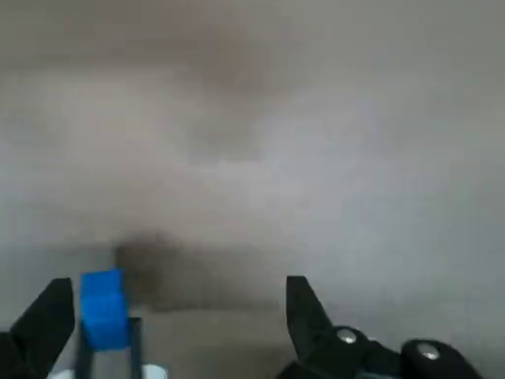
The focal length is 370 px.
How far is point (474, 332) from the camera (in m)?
0.239
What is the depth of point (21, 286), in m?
0.218
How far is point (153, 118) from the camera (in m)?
0.184
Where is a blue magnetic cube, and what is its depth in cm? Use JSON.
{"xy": [102, 297], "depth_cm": 15.5}
